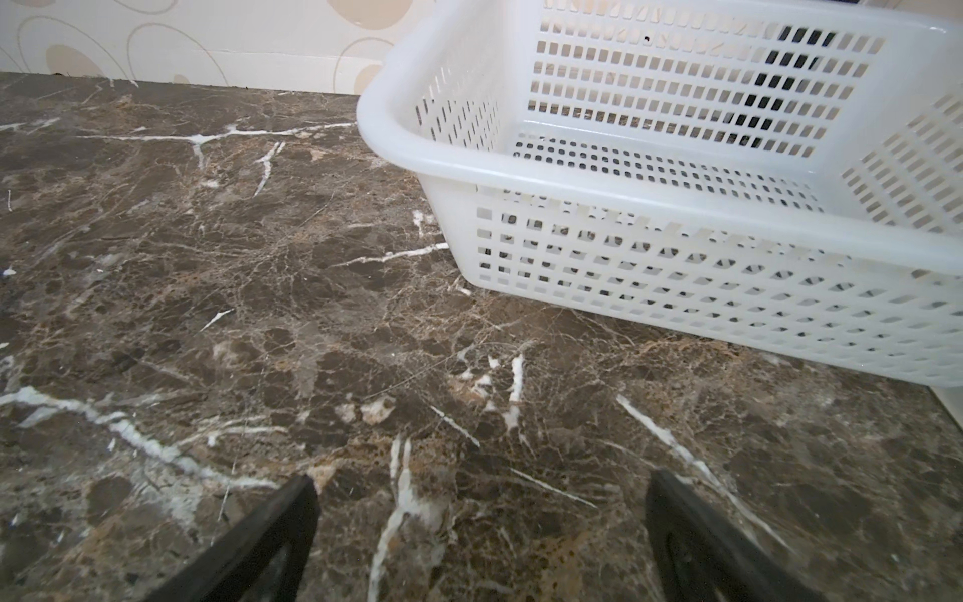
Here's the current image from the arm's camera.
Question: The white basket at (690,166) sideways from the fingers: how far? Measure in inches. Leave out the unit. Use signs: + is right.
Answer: 7.3

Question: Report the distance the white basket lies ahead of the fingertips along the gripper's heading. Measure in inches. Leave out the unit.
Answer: 10.2

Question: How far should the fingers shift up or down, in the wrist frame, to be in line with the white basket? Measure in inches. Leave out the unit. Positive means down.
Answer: -2.0

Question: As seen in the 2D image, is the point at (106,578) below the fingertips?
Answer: yes

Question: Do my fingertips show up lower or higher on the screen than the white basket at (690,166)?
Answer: lower

